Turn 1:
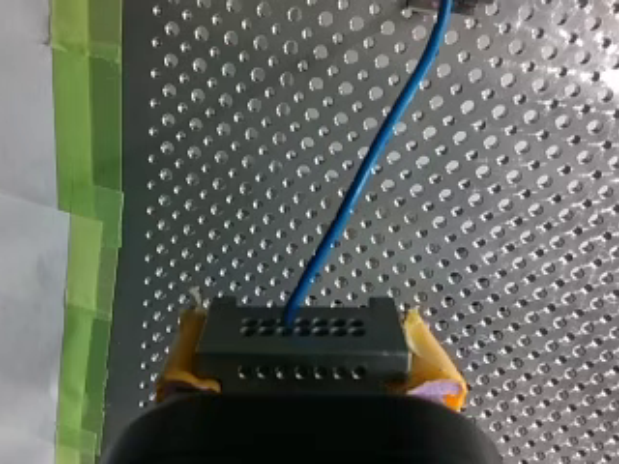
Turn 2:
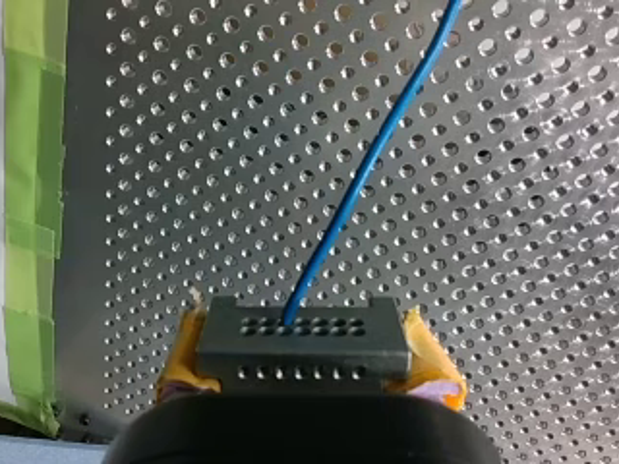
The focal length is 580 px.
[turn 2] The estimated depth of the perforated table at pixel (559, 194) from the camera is 36.0 cm.
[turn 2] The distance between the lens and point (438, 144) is 35.2 cm.
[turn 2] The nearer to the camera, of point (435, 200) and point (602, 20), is point (602, 20).
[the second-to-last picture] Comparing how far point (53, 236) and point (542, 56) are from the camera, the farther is point (53, 236).
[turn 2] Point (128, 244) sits 42.4 cm from the camera.
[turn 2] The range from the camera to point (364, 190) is 37.9 cm.
